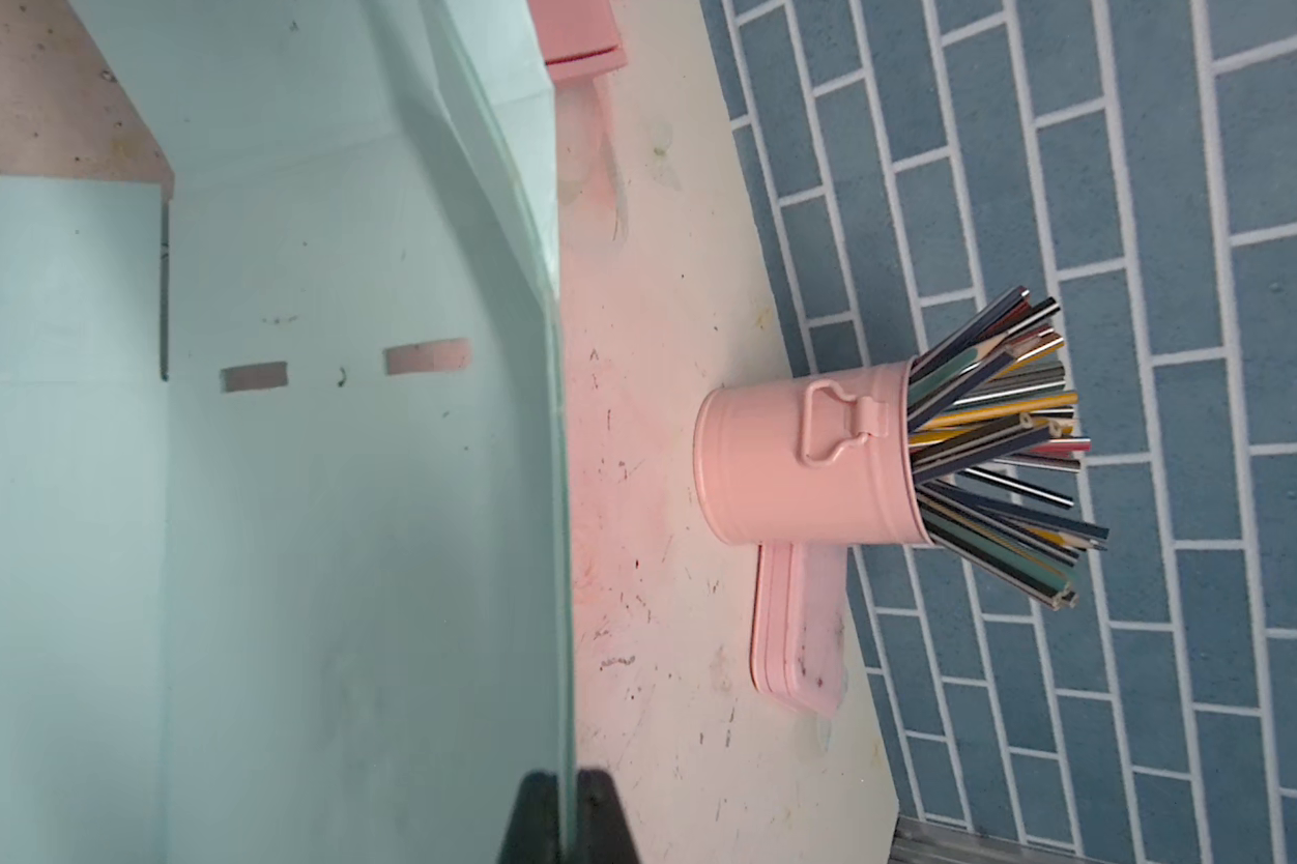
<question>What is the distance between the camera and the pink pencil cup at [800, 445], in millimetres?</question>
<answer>Estimated at 367 millimetres.</answer>
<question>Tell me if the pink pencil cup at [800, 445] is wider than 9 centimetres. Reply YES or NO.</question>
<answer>YES</answer>
